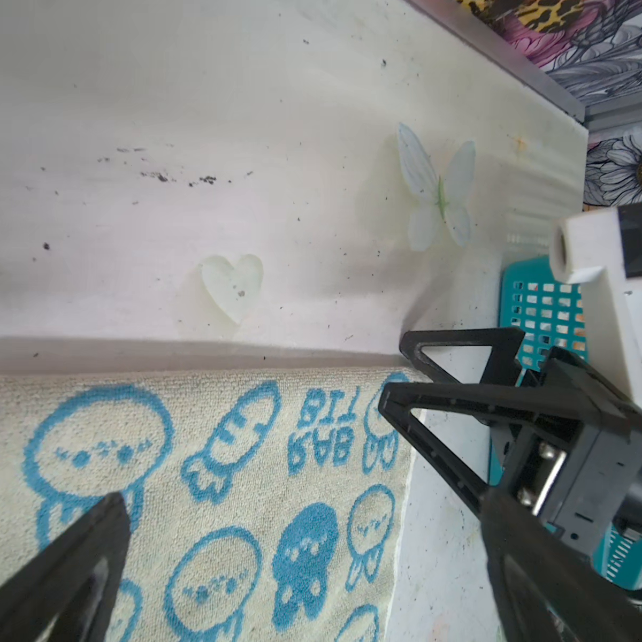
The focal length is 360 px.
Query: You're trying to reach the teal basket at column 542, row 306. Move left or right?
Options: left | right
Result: right
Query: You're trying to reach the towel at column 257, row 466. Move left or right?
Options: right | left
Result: left
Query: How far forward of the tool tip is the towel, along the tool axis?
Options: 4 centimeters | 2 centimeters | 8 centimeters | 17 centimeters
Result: 8 centimeters
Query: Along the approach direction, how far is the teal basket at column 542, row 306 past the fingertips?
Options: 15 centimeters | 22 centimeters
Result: 22 centimeters
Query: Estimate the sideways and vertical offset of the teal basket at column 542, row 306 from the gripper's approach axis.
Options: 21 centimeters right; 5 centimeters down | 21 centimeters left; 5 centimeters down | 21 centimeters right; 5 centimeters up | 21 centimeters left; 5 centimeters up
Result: 21 centimeters right; 5 centimeters down
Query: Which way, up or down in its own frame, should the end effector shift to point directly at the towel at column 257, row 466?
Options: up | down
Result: down
